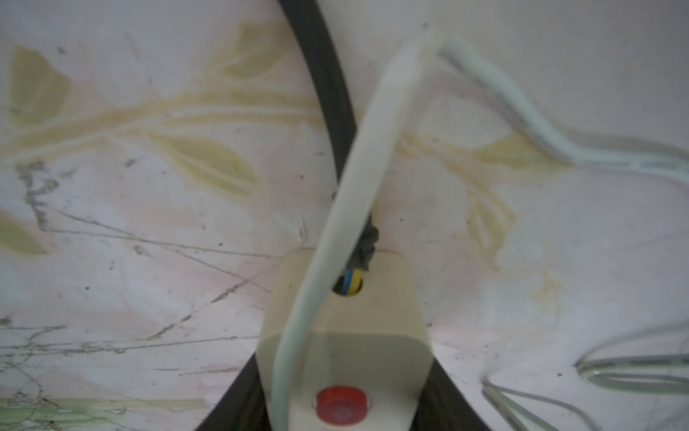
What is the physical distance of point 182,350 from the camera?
0.103 m

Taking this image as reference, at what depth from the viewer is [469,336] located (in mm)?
89

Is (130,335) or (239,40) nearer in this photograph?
(239,40)

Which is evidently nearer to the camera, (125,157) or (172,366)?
(125,157)

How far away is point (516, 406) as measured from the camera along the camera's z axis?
0.108 metres

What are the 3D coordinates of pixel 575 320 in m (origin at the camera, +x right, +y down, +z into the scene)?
(0.079, 0.035, 0.082)

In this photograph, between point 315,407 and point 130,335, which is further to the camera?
point 130,335

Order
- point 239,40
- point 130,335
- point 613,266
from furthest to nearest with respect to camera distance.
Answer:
1. point 130,335
2. point 613,266
3. point 239,40

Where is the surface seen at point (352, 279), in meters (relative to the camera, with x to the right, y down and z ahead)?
(0.003, 0.018, 0.069)

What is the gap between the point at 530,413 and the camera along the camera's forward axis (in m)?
0.110

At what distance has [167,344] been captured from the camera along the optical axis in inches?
3.98

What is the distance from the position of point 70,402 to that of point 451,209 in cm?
21.3

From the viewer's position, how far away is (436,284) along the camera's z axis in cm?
7.8

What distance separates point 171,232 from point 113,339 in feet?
0.222

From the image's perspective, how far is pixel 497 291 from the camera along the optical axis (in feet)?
0.256

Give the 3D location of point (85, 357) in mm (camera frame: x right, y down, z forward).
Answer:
(-115, 62, 109)

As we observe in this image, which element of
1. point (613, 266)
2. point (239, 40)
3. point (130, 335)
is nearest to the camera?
point (239, 40)

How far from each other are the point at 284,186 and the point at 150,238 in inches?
1.86

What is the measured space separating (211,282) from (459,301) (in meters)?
0.084

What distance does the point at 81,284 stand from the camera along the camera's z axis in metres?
0.086

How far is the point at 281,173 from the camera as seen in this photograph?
6.3cm

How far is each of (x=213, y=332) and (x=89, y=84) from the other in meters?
0.082
